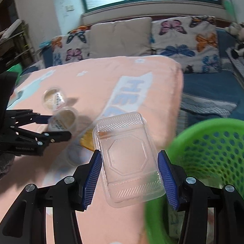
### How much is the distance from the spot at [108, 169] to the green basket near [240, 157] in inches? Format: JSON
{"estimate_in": 10.9}

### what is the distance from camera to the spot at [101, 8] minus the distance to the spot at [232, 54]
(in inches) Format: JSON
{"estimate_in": 29.6}

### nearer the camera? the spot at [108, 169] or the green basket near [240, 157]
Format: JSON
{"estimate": "spot at [108, 169]"}

